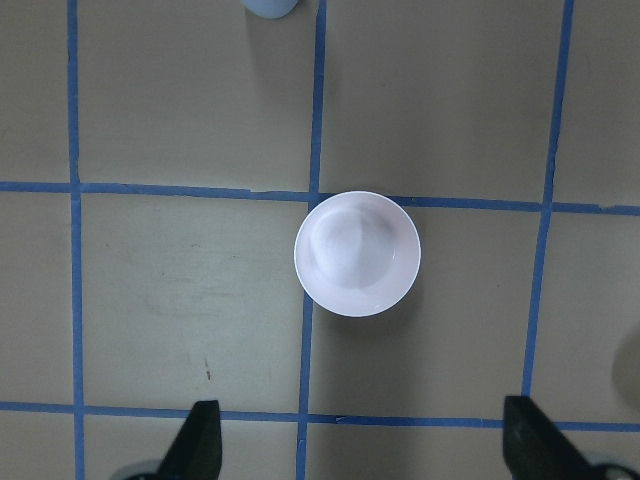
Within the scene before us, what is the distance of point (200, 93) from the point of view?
0.458 metres

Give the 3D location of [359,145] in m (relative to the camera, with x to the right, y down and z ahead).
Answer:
(0.037, -0.097, 0.467)

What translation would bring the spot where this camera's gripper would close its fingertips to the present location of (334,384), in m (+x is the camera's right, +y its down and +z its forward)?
(0.000, 0.096, 0.338)

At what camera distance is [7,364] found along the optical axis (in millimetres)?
490

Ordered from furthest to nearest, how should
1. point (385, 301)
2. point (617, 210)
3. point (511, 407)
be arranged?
point (617, 210) → point (385, 301) → point (511, 407)

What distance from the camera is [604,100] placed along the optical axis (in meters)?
0.465

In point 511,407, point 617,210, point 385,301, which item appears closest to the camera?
point 511,407

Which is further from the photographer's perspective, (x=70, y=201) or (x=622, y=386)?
(x=622, y=386)

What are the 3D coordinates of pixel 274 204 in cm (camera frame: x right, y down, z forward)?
(-4.9, -3.8, 47.3)

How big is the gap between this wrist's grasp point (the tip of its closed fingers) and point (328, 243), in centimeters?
32.0

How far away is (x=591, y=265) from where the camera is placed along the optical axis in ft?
1.596

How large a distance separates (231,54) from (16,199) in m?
0.262

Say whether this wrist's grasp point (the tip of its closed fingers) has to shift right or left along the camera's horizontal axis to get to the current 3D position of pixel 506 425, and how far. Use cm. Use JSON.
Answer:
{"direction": "right", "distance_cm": 4.4}

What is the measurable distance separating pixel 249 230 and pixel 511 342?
30.2 centimetres

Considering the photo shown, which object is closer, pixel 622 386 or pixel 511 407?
pixel 511 407

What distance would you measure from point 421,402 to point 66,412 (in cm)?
38.3

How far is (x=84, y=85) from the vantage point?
0.456 metres

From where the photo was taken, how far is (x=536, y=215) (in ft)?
1.571

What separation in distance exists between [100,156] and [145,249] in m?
0.103

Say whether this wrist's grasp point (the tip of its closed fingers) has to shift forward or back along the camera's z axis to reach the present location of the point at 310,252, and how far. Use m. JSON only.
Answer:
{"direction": "forward", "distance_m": 0.311}

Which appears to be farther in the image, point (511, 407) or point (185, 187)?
point (185, 187)

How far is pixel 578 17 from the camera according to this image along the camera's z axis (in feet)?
1.489

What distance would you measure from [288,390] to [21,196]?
0.339m

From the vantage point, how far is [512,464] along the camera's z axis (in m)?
0.140

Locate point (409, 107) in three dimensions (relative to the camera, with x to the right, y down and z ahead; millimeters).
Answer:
(87, -134, 463)

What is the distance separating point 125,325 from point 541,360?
445mm

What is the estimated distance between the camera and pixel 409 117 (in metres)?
0.464
